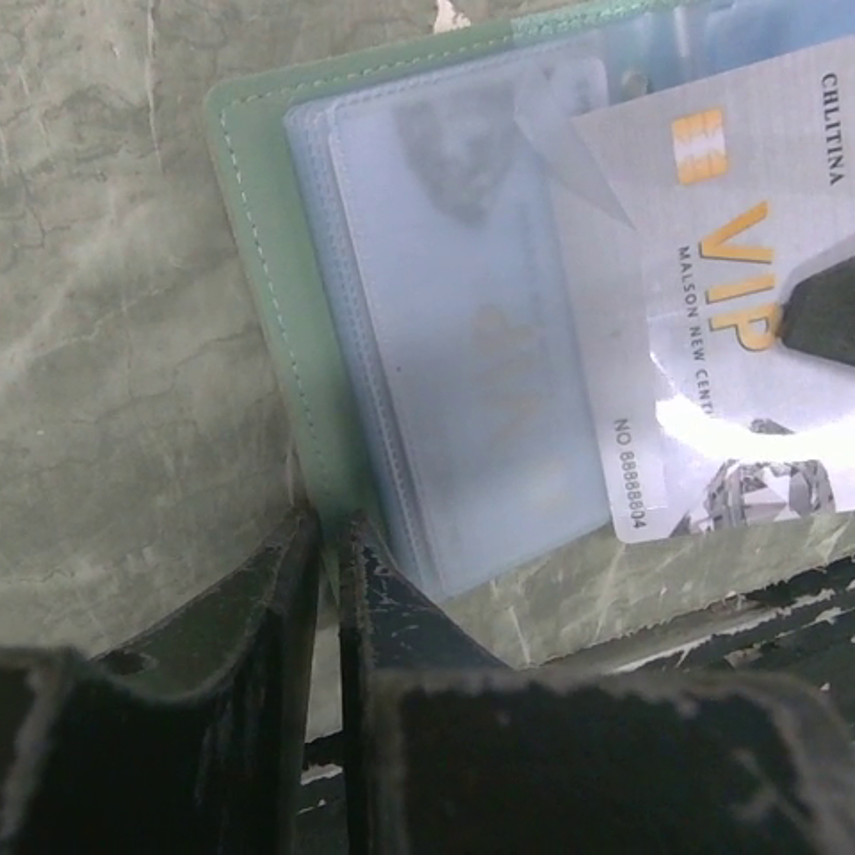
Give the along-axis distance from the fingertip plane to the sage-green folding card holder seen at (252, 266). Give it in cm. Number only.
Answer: 2.6
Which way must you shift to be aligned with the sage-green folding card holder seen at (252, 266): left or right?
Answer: left
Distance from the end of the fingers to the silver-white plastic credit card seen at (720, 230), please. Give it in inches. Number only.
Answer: 3.5
